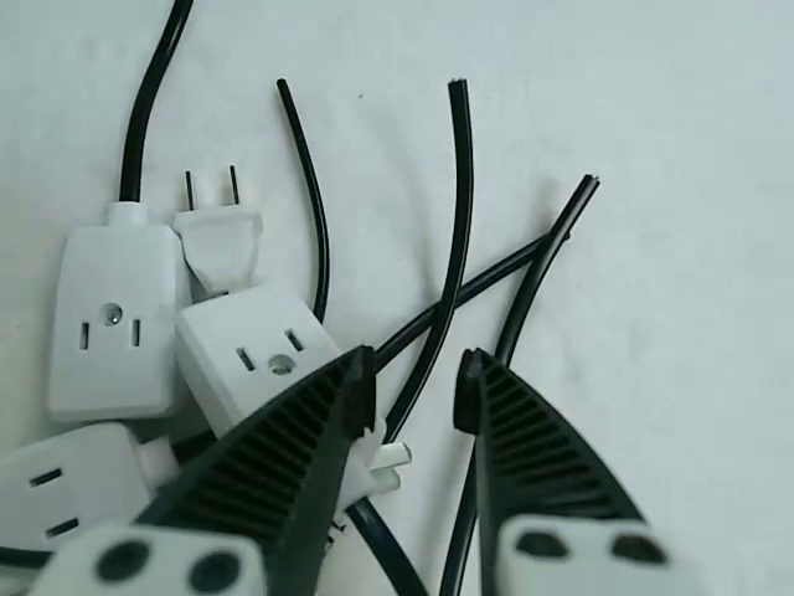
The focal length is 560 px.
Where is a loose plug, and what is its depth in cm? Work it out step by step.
Pixel: (221, 246)
Endpoints: (182, 242), (259, 214)
Span in pixels = sqrt((259 - 182)^2 + (242 - 214)^2) = 82 px
Real span: about 2.2 cm
Distance = focal length * real span / span in pixels = 560 * 2.2 / 82 = 15.0 cm
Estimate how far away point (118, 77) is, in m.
0.17
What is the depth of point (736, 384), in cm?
17.0
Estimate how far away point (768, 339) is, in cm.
17.4
